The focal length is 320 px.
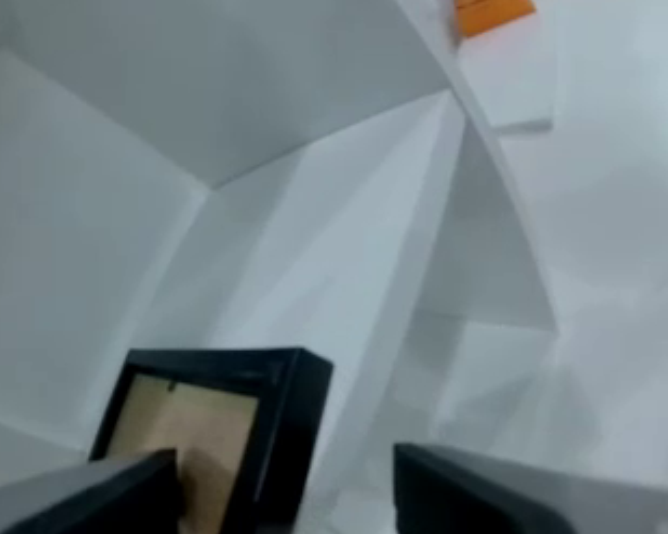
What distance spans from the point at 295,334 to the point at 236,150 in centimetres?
16.3

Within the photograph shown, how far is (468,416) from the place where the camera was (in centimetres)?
29.8

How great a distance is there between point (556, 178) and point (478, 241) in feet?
0.906

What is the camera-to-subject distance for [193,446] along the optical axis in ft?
0.333

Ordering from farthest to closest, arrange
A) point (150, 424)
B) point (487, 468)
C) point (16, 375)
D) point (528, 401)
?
point (528, 401)
point (16, 375)
point (150, 424)
point (487, 468)

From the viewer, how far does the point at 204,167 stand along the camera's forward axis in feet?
0.844

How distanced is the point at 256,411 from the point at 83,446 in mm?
238

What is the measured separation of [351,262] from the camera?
4.33 inches

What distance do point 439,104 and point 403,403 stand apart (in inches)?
12.06

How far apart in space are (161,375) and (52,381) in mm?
157

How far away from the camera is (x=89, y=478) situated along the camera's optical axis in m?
0.062

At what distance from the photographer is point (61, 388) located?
0.629 feet

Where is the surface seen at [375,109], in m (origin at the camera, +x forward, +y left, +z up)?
(0.150, -0.021, 0.074)

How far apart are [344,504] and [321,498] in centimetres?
30.2

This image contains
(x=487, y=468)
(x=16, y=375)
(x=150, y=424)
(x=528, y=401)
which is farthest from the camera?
(x=528, y=401)

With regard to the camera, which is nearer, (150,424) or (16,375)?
(150,424)

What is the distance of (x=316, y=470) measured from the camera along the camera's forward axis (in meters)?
0.075

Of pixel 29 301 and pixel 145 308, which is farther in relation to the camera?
pixel 145 308

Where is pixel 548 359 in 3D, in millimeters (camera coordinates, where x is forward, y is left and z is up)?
(282, -203, -82)

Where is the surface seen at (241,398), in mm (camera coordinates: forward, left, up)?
(92, 28, -41)

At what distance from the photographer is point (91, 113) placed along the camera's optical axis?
8.35 inches

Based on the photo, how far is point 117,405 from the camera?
0.135 meters

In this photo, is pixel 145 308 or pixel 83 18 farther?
pixel 145 308
